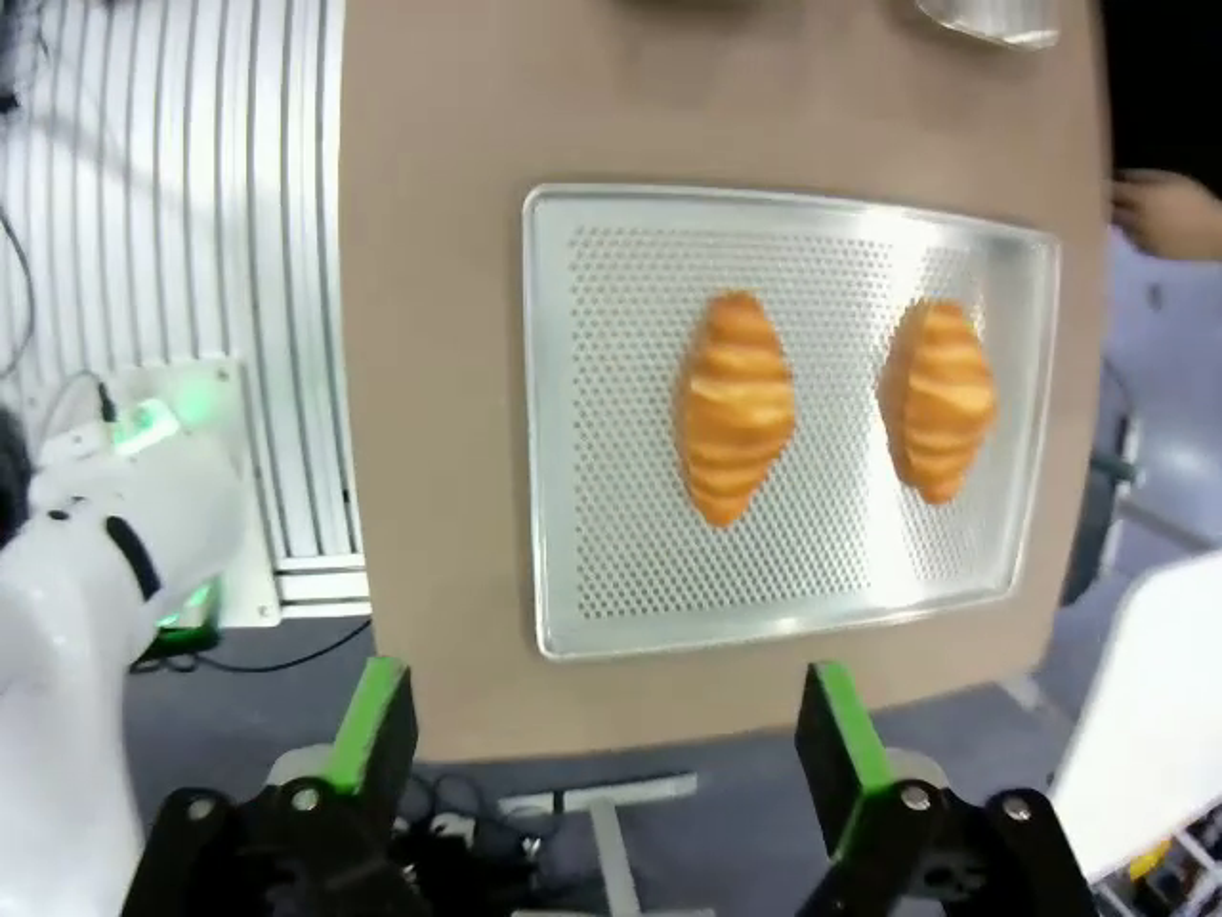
Answer with the object that is smaller in real life, the croissant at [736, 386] or the perforated metal tray at [837, 545]. Format: JSON
Answer: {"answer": "croissant"}
In the picture, does the path from the perforated metal tray at [837, 545] to the croissant go down or up? Format: JSON
Answer: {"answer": "up"}
